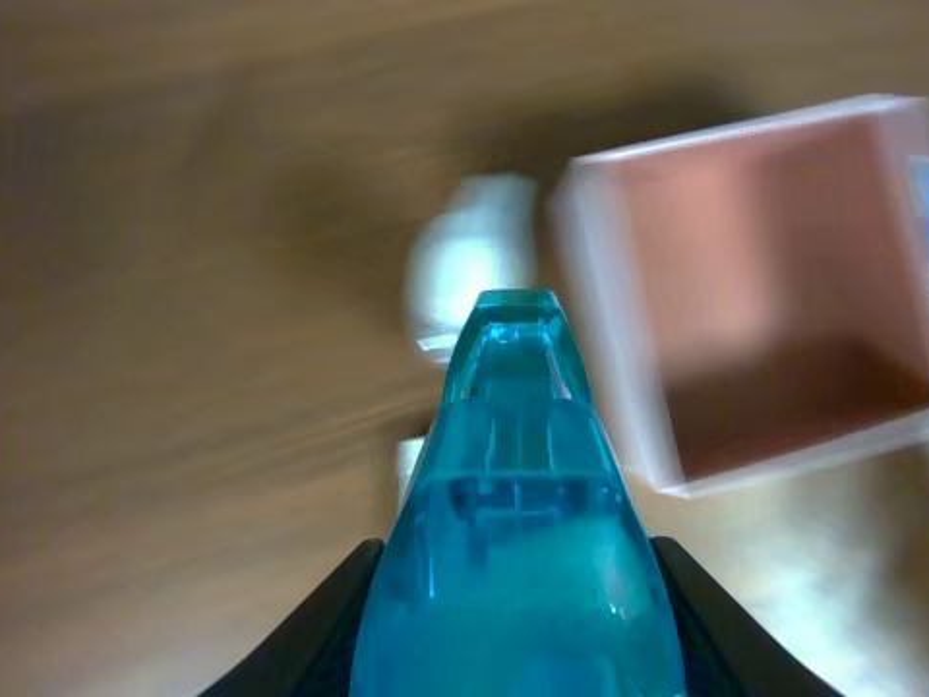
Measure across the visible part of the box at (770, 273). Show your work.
Real span ≈ 20.1 cm
Edges: (737, 124), (813, 466)
Apparent span = √((813 - 737)² + (466 - 124)²) = 350 px
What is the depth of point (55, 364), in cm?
39.3
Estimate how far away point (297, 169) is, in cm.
40.9
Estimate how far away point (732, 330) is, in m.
0.436
